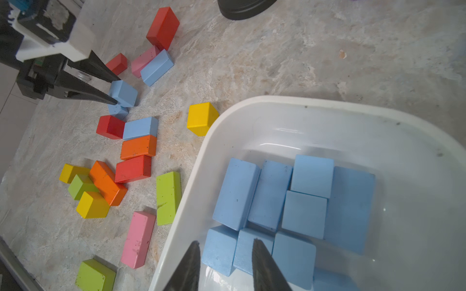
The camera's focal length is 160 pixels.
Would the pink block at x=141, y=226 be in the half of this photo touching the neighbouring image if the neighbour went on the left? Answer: Yes
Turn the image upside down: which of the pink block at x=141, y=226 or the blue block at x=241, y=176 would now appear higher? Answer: The pink block
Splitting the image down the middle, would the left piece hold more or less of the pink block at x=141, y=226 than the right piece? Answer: More
